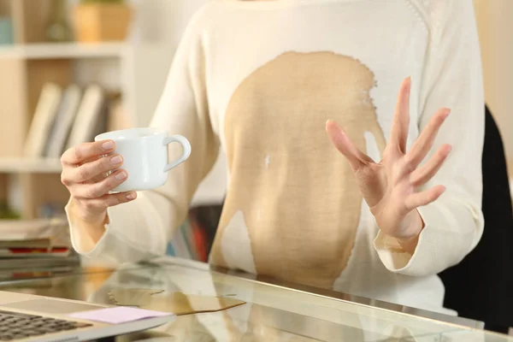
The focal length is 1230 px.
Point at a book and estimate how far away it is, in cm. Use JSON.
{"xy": [63, 121], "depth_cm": 317.0}
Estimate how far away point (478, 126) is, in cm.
141.8
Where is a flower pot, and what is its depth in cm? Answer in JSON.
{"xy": [102, 22], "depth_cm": 305.5}
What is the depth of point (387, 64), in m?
1.454
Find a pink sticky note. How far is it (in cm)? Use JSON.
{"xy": [117, 315], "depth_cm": 111.5}
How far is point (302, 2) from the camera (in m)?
1.536
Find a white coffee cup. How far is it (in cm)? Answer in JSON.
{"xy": [145, 156], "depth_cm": 126.8}
